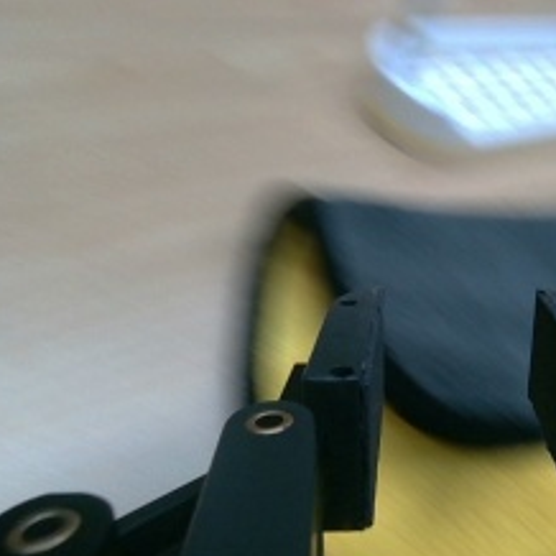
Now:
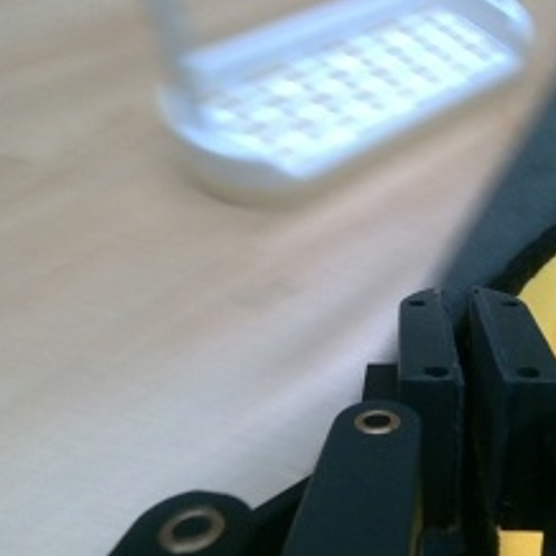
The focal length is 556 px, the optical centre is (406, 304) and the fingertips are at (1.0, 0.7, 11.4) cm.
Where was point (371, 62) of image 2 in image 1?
[530, 83]
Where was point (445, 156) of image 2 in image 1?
out of view
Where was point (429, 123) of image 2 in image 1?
out of view
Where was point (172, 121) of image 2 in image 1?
[379, 62]
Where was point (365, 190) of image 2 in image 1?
[513, 174]
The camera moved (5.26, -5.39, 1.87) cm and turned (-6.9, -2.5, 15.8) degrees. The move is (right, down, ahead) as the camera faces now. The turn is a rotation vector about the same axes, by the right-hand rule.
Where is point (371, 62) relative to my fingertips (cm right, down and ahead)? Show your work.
Same point in image 1: (530, 83)
Lens distortion: small
Without the rotation = (530, 83) rotated by (6.9, 2.5, -15.8) degrees = (485, -32)
Disparity in x = 485 - 371 = 114 px
Pixels from centre = 485 - 406 = 79 px
Depth = (focal length * move right - pixels from centre * move ahead) / disparity = (556 * 5.26 - 79 * 1.87) / 114 = (2924.56 - 147.73) / 114 = 2776.83 / 114 = 24.4 cm
Right of the camera = (x - centre x) * depth / focal length = (371 - 406) * 24.4 / 556 = -1.5 cm
Down from the camera = (y - centre y) * depth / focal length = (62 - 304) * 24.4 / 556 = -10.6 cm
Offset = (right, down, depth) - fingertips = (-1.5, -10.6, 24.4) - (1.0, 0.7, 11.4) = (-2.5, -11.3, 13.0) cm
Would closing now pinch that exact spot? no
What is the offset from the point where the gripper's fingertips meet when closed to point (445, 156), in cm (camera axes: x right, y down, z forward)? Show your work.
Same point in image 1: out of view, so can't triangulate
Estimated depth ≈ 23.1 cm
Right of the camera = (x - centre x) * depth / focal length = (445 - 406) * 23.1 / 556 = 1.6 cm
Down from the camera = (y - centre y) * depth / focal length = (156 - 304) * 23.1 / 556 = -6.1 cm
Offset = (right, down, depth) - fingertips = (1.6, -6.1, 23.1) - (1.0, 0.7, 11.4) = (0.6, -6.8, 11.7) cm
Would closing now pinch that exact spot? no
